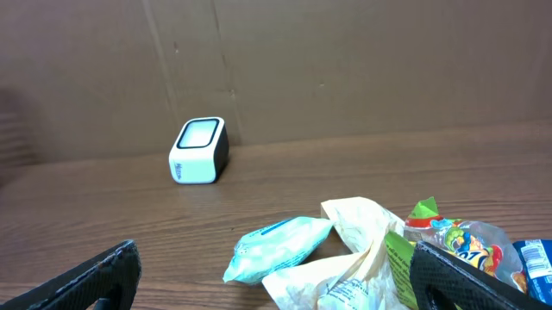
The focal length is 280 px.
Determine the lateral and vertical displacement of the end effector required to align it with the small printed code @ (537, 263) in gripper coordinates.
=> right 9.0 inches, down 4.5 inches
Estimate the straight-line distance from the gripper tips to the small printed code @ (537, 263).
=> 10.9 inches
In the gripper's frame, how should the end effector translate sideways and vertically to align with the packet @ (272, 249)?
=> left 0.1 inches, down 5.3 inches
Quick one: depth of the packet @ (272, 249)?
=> 11.2 inches
